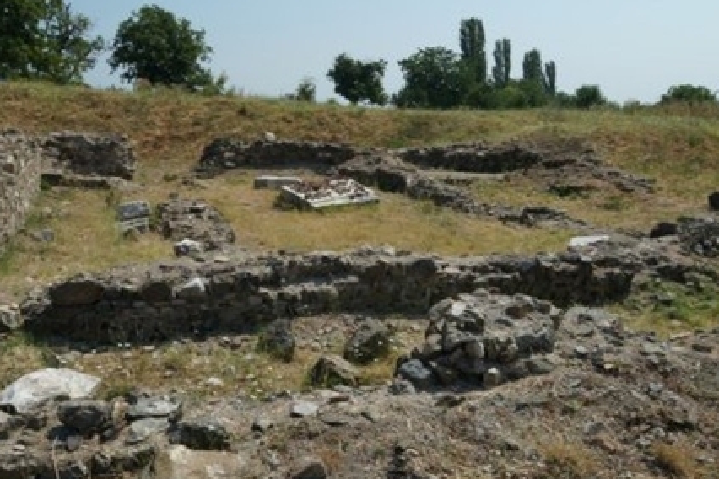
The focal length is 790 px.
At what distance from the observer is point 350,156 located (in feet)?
72.9

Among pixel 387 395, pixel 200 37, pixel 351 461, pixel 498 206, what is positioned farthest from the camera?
pixel 200 37

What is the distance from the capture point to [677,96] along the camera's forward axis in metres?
45.9

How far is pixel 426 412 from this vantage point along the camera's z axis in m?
5.11

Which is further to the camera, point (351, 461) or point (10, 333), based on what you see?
point (10, 333)

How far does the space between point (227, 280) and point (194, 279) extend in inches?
13.6

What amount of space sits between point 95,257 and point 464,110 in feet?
66.5

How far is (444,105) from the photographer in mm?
55011

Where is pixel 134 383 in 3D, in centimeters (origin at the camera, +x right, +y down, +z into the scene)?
(-208, 133, 718)

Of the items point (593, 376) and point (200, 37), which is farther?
point (200, 37)

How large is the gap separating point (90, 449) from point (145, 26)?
1767 inches

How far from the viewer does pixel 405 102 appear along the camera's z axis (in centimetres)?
5498

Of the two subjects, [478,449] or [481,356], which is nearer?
[478,449]

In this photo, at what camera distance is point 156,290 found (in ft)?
27.0

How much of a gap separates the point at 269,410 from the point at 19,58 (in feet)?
119

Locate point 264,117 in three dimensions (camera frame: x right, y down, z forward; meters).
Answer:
(-3.27, -4.20, 26.73)

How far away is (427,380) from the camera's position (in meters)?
5.79

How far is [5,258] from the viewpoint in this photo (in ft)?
36.5

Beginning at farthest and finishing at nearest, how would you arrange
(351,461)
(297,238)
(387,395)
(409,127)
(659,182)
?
1. (409,127)
2. (659,182)
3. (297,238)
4. (387,395)
5. (351,461)

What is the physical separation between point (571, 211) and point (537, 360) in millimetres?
12153

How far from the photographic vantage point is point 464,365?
5.81 meters

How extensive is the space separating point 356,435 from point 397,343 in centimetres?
335

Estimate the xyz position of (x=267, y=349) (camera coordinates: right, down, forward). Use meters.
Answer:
(-0.93, 1.11, 7.91)
